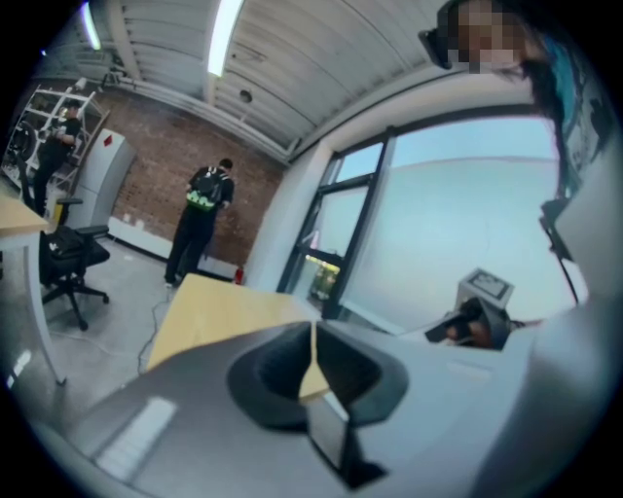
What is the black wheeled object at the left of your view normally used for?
Sitting on
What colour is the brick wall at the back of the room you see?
Reddish brown
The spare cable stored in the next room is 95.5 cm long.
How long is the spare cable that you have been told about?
95.5 cm
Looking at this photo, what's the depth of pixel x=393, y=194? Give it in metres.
1.13
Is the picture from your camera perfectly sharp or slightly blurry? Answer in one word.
Blurry
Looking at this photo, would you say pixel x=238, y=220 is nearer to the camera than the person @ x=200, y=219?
no
